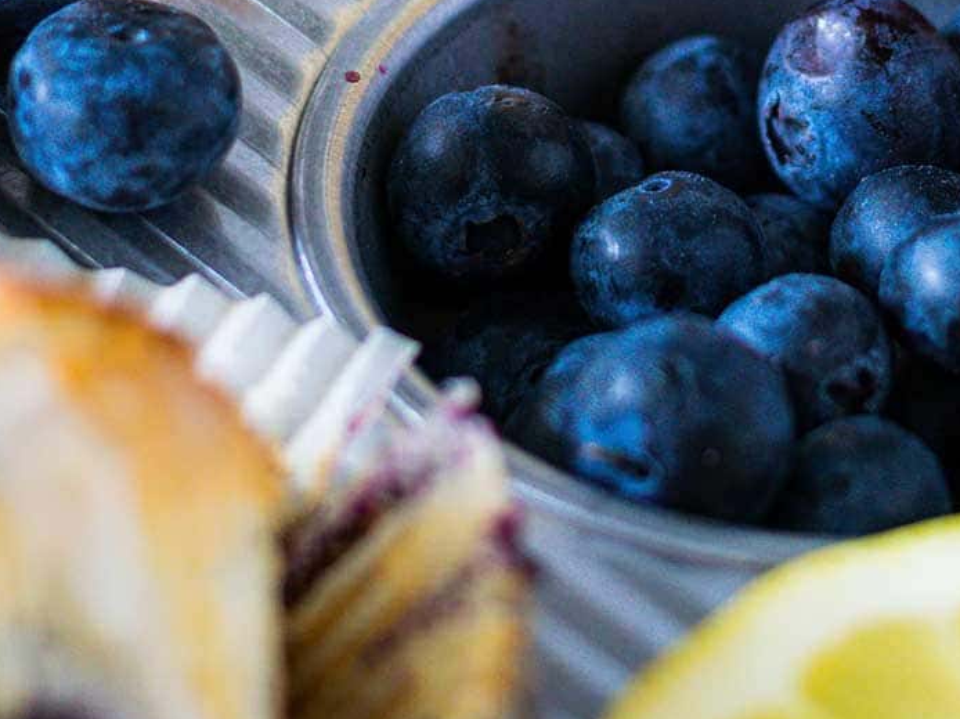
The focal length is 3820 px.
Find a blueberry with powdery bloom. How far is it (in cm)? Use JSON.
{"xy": [668, 419], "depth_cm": 23.4}
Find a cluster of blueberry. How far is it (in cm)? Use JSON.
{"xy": [850, 259], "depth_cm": 25.8}
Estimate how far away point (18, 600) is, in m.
0.193
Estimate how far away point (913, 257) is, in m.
0.251
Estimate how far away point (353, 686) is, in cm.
21.3
